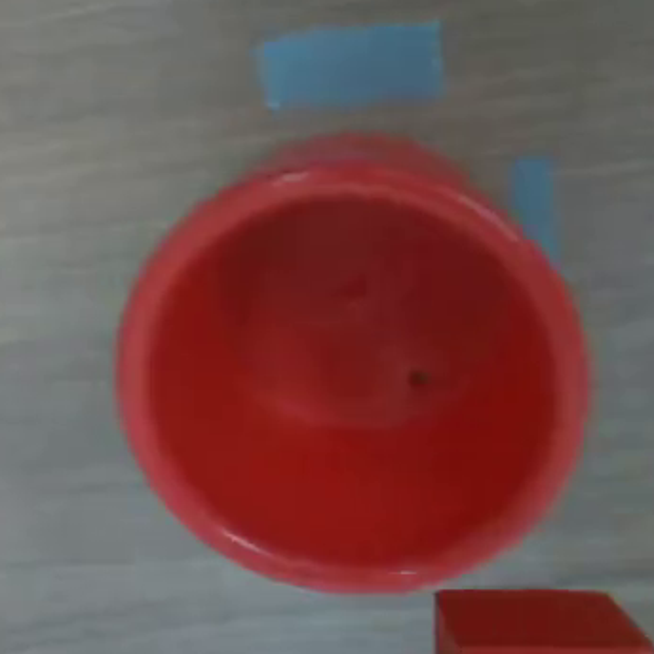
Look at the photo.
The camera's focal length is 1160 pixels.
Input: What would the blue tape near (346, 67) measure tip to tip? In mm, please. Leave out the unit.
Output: 44
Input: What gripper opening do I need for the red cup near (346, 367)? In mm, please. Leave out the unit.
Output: 95
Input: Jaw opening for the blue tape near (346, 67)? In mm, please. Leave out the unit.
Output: 19
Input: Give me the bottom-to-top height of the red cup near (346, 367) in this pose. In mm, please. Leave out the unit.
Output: 74
